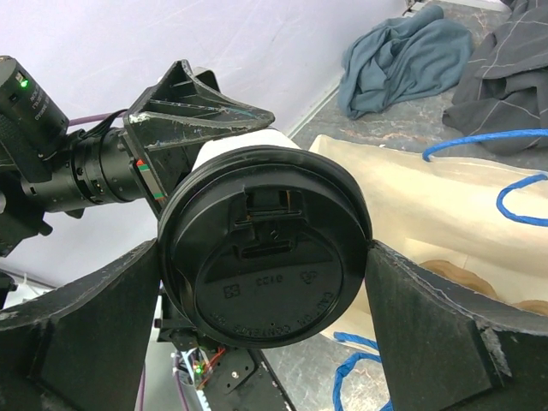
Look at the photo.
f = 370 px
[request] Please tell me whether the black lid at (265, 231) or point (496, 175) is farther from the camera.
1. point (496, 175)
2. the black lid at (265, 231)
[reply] 1
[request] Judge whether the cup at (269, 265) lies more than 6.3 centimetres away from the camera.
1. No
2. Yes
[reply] 2
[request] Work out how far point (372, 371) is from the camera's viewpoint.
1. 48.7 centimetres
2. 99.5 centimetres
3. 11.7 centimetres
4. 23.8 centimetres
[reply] 1
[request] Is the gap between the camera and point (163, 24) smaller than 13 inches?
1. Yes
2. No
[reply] 2
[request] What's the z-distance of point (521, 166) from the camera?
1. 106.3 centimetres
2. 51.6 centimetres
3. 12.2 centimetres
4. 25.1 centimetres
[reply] 2
